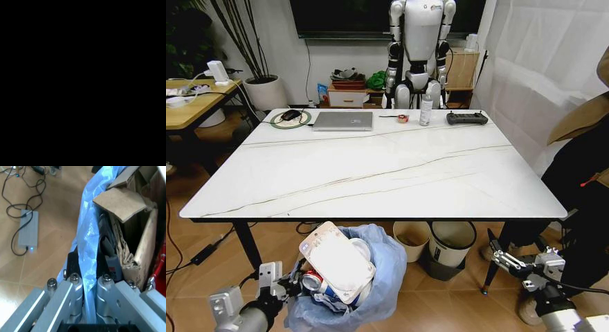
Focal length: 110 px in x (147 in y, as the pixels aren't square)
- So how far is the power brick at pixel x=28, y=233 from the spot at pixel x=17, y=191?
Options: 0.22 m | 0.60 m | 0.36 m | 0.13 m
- 0.36 m
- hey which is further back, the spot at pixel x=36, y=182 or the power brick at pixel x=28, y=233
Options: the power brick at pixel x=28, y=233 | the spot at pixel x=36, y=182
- the spot at pixel x=36, y=182
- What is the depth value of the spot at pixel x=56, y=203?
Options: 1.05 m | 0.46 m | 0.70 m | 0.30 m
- 1.05 m
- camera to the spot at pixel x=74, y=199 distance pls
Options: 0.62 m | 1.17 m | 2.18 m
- 1.17 m
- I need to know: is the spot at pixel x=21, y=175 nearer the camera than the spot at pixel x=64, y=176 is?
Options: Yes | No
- Yes
